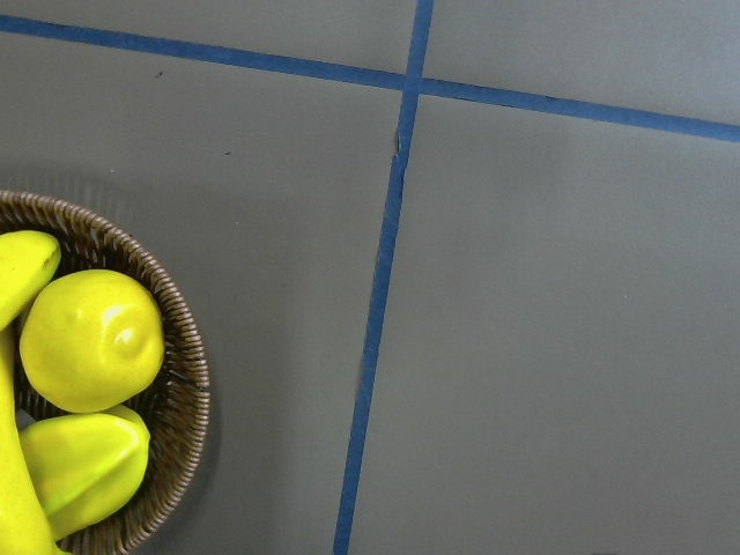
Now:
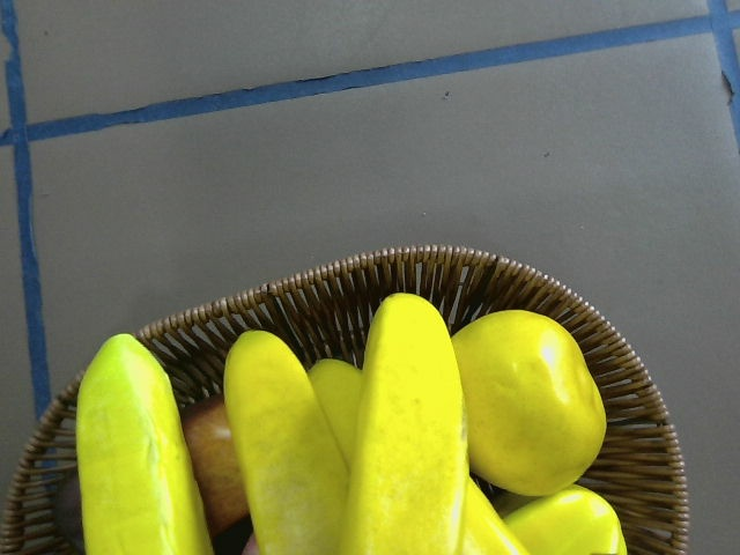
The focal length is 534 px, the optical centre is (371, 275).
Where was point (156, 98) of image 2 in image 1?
out of view
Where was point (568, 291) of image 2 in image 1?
[158, 271]
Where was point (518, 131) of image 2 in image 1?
[210, 125]
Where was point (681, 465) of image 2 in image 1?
[204, 423]
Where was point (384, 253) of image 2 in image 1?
[22, 196]
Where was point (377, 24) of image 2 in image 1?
out of view
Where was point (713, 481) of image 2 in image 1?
[273, 446]
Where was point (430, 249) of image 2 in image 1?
[60, 204]
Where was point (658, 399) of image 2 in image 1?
[202, 371]
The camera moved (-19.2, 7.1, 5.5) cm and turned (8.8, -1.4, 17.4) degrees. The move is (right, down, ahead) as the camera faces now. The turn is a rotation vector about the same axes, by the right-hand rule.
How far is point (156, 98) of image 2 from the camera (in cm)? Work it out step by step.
Match in image 1: out of view, so can't triangulate
Estimated depth ≈ 30.3 cm
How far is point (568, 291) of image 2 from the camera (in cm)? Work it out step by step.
Match in image 1: (158, 271)
Lens distortion: small
Without the rotation = (158, 271) rotated by (-8.8, 1.4, -17.4) degrees = (190, 415)
Shift in x = 190 - 568 = -378 px
Pixels from centre = 190 - 371 = -181 px
Depth = (focal length * move right - pixels from centre * move ahead) / shift = (534 * (-19.2) - (-181) * 5.5) / (-378) = (-10252.8 - (-995.5)) / (-378) = -9257.3 / (-378) = 24.5 cm
